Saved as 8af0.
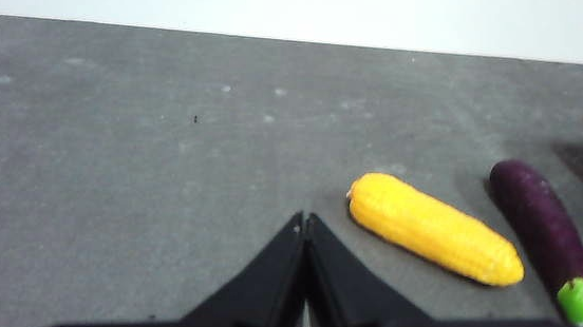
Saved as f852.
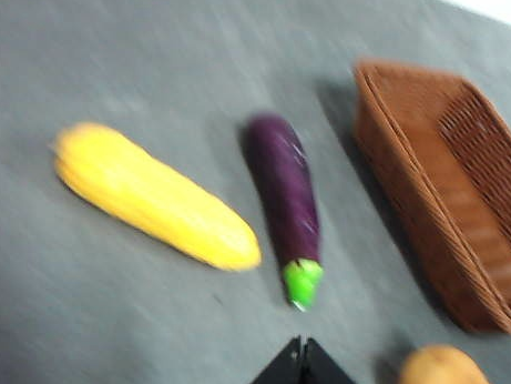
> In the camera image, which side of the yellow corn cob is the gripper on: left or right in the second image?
right
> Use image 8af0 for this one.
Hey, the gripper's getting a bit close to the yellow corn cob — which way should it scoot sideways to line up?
right
